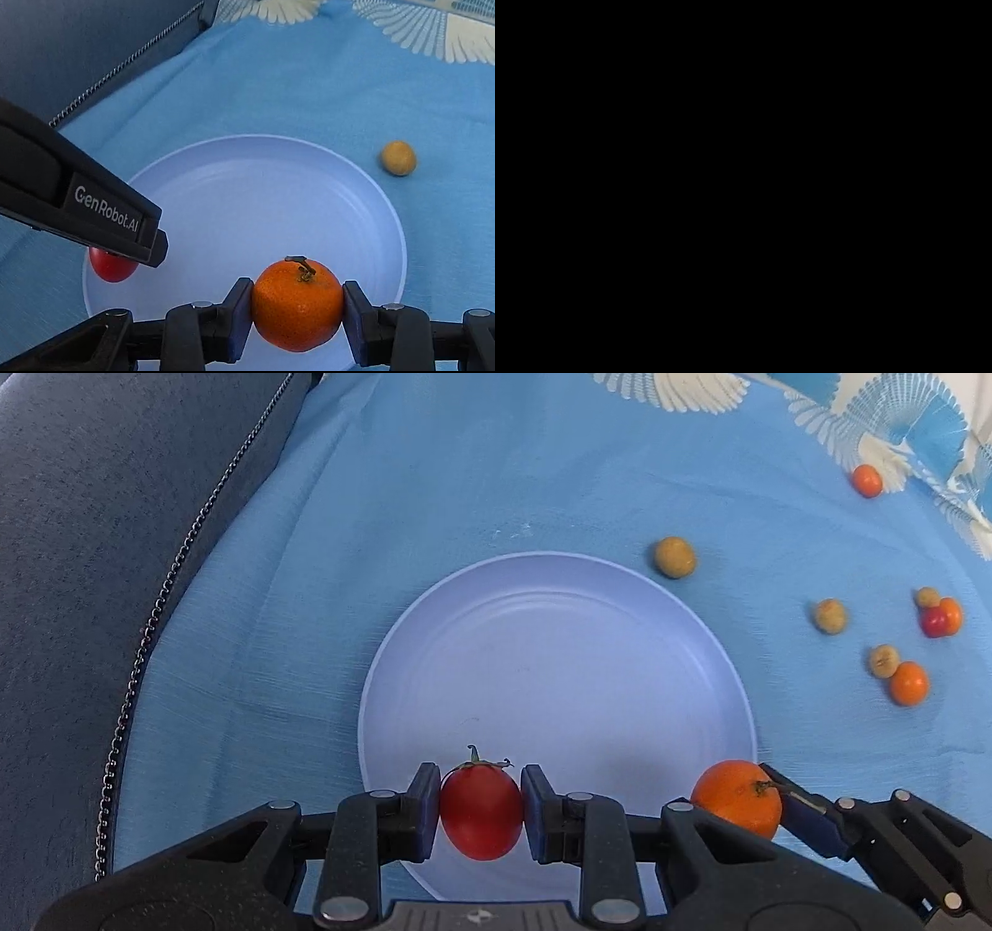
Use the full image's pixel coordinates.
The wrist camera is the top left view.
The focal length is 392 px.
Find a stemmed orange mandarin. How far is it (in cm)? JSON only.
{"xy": [297, 305], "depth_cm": 11.8}
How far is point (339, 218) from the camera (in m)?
0.254
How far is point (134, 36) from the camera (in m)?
0.383
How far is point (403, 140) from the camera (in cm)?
32.0
